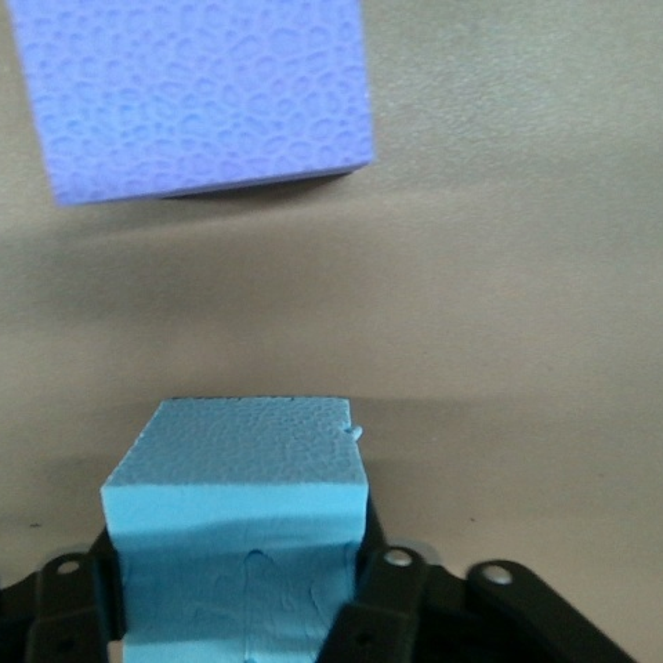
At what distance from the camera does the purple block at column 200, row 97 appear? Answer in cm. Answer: 8.8 centimetres
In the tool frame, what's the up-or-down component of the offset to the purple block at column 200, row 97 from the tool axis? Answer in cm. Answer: 10.7 centimetres up
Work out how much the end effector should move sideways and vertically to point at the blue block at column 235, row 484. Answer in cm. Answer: 0.1 centimetres left and 3.2 centimetres up
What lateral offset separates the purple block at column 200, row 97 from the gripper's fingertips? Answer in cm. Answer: 0.4 centimetres left
